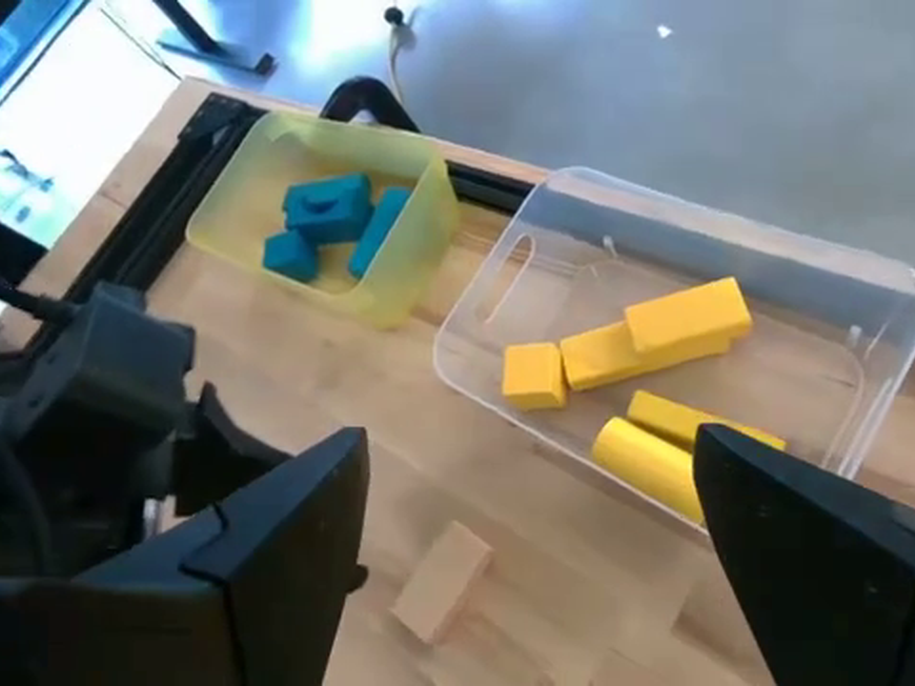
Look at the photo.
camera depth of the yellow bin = 54.4 cm
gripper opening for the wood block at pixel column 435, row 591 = 3.3 cm
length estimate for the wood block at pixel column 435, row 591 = 6.2 cm
